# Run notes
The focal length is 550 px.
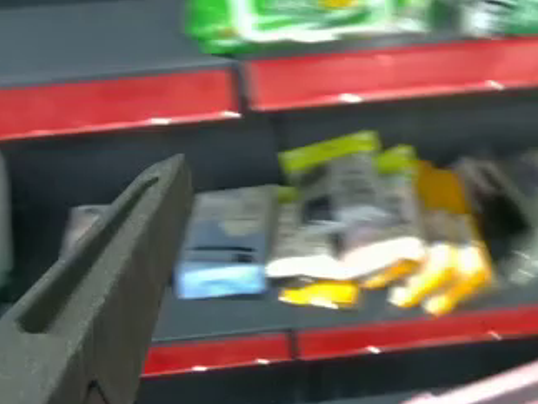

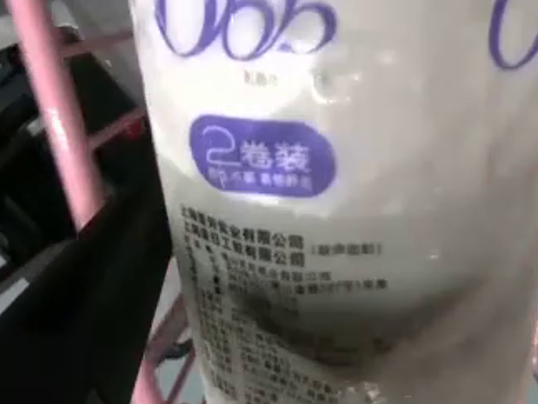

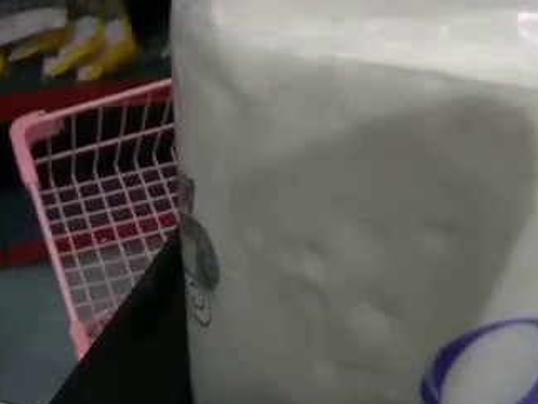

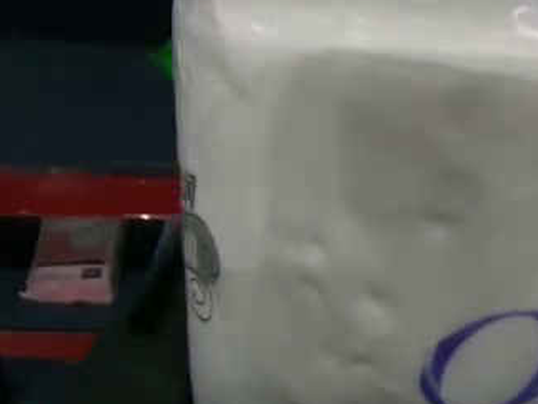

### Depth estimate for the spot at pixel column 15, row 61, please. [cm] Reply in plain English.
Approximately 51.8 centimeters.

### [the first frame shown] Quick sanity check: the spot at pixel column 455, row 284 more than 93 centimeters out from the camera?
No.

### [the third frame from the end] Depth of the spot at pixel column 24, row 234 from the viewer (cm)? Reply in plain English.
71.8 centimeters, roughly.

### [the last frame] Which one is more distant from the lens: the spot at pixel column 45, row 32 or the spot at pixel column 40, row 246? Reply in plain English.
The spot at pixel column 40, row 246 sits farther back.

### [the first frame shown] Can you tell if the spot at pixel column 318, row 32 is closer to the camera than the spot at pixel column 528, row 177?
Yes.

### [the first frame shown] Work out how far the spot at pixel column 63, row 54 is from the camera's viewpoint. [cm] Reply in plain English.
About 49.7 centimeters.

